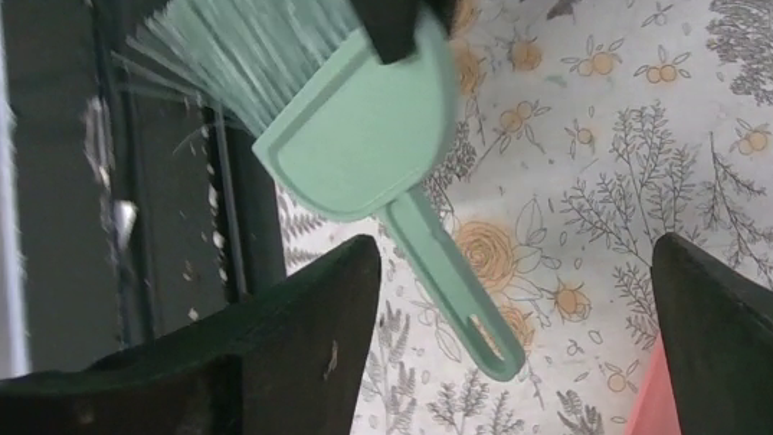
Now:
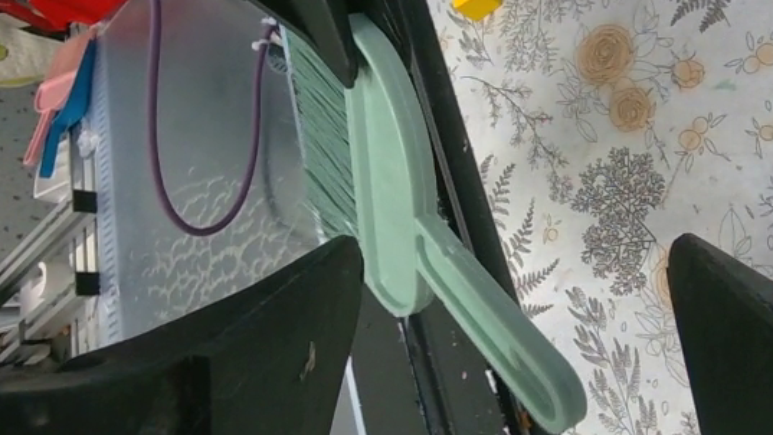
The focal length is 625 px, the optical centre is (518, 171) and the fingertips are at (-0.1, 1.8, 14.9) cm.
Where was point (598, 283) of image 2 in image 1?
[383, 241]
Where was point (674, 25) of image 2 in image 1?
[522, 2]
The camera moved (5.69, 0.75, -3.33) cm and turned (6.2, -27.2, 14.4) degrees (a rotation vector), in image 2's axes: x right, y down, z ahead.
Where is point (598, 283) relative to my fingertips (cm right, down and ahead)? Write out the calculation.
In image 1: (383, 241)
Lens distortion: small
With the camera's turn undone = (383, 241) rotated by (-6.2, 27.2, -14.4) degrees = (715, 307)
Disparity in x = 715 − 598 = 117 px
Pixels from centre = 715 − 518 = 197 px
Depth = (focal length × move right − pixels from centre × move ahead) ÷ disparity = (625 × 5.69 − 197 × (-3.33)) ÷ 117 = (3556.25 − (-656.01)) ÷ 117 = 4212.26 ÷ 117 = 36.0 cm
Right of the camera = (x − centre x) × depth ÷ focal length = (598 − 518) × 36.0 ÷ 625 = 4.6 cm
Down from the camera = (y − centre y) × depth ÷ focal length = (283 − 171) × 36.0 ÷ 625 = 6.5 cm
From the fingertips = (right, down, depth) − fingertips = (4.6, 6.5, 36.0) − (-0.1, 1.8, 14.9) = (4.7, 4.7, 21.1) cm
Between the fingers? no
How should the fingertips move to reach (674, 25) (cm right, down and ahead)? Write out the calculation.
In image 1: (522, 2)
Lens distortion: small
With the camera's turn undone = (522, 2) rotated by (-6.2, 27.2, -14.4) degrees = (797, 24)
Disparity in x = 797 − 674 = 123 px
Pixels from centre = 797 − 518 = 279 px
Depth = (focal length × move right − pixels from centre × move ahead) ÷ disparity = (625 × 5.69 − 279 × (-3.33)) ÷ 123 = (3556.25 − (-929.07)) ÷ 123 = 4485.32 ÷ 123 = 36.5 cm
Right of the camera = (x − centre x) × depth ÷ focal length = (674 − 518) × 36.5 ÷ 625 = 9.1 cm
Down from the camera = (y − centre y) × depth ÷ focal length = (25 − 171) × 36.5 ÷ 625 = -8.5 cm
From the fingertips = (right, down, depth) − fingertips = (9.1, -8.5, 36.5) − (-0.1, 1.8, 14.9) = (9.2, -10.3, 21.6) cm
Between the fingers? no
